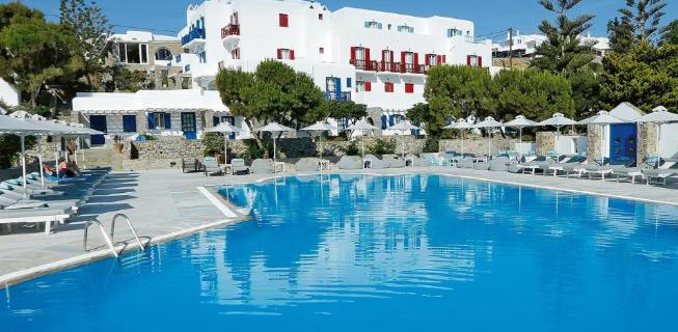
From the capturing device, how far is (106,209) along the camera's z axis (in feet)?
43.1

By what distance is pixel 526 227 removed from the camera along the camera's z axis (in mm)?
10491

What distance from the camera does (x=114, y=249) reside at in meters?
8.86

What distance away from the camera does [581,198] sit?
1399cm

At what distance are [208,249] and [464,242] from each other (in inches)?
175

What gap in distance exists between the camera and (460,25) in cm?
4820

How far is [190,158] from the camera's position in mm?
28809

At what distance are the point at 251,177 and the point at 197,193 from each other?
5.48m

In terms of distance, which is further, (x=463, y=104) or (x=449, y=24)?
(x=449, y=24)

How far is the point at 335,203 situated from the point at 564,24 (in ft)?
107

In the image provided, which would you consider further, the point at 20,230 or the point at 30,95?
the point at 30,95

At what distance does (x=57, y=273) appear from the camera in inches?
312

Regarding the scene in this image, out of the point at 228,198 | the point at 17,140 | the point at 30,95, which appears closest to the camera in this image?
the point at 228,198

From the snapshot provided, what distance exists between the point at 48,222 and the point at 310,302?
6.37 meters

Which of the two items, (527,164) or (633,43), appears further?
(633,43)

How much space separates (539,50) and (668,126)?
21679 millimetres

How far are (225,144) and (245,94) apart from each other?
8.76 ft

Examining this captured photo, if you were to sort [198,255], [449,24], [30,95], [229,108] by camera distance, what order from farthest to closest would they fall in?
1. [449,24]
2. [30,95]
3. [229,108]
4. [198,255]

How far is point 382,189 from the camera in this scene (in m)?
17.9

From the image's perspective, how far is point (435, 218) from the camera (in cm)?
1189

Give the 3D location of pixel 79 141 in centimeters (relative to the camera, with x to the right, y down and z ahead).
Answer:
(-1354, -129, 2957)

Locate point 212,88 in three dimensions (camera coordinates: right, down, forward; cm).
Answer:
(-864, -535, 3790)

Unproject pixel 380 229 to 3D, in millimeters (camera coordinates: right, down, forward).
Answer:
(855, 1285, 10719)
